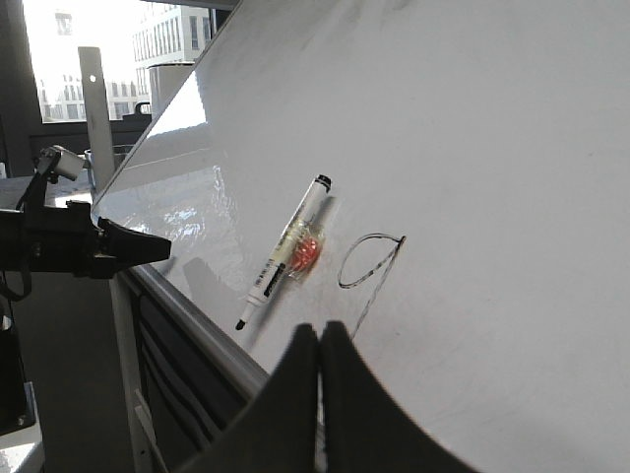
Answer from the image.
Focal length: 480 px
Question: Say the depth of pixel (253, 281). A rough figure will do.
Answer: 42 centimetres

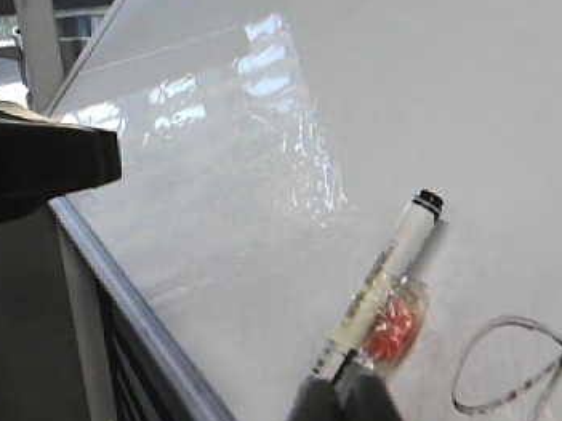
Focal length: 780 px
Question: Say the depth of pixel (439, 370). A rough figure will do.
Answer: 33 centimetres

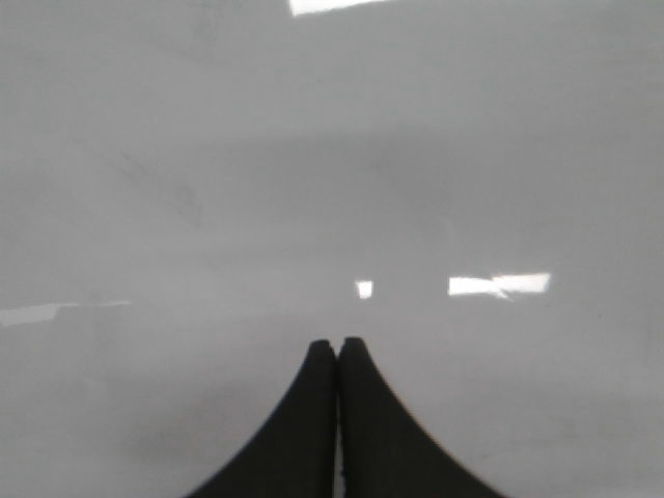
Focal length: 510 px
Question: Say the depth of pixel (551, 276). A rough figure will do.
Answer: 15 centimetres

